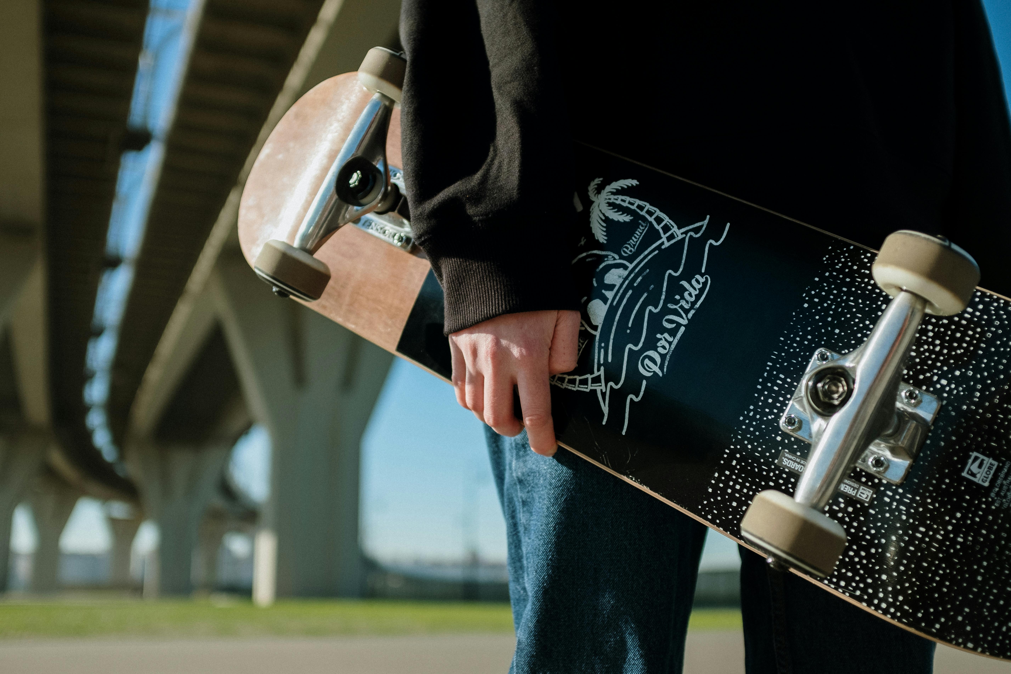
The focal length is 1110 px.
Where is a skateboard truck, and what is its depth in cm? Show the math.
Location: (862, 403)
Edges: (783, 561), (944, 239)
Size in the image = sqrt((944 - 783)^2 + (561 - 239)^2) = 360 px
Actual size: about 19.5 cm
Distance from the camera = focal length * actual size / size in the image = 1110 * 19.5 / 360 = 60.1 cm
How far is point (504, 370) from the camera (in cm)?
67.8
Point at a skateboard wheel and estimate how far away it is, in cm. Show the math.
Location: (794, 533)
Edges: (748, 508), (839, 556)
Size in the image = sqrt((839 - 748)^2 + (556 - 508)^2) = 103 px
Actual size: about 5.3 cm
Distance from the camera = focal length * actual size / size in the image = 1110 * 5.3 / 103 = 57.1 cm
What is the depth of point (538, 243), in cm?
67.5
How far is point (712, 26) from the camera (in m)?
0.76
